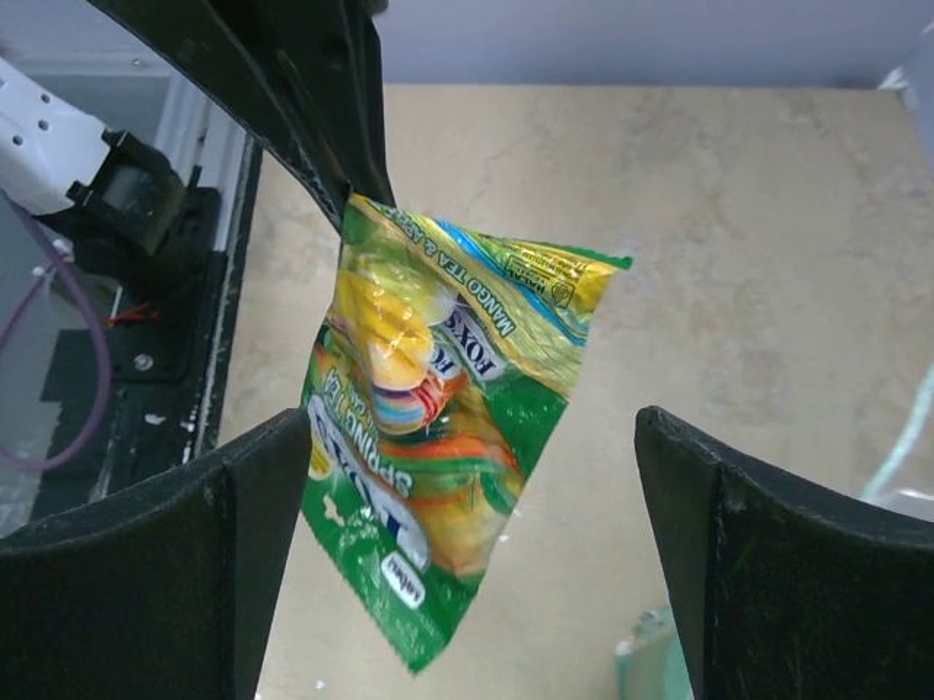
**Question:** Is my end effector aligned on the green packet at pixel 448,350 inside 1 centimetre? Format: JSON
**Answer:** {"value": false}

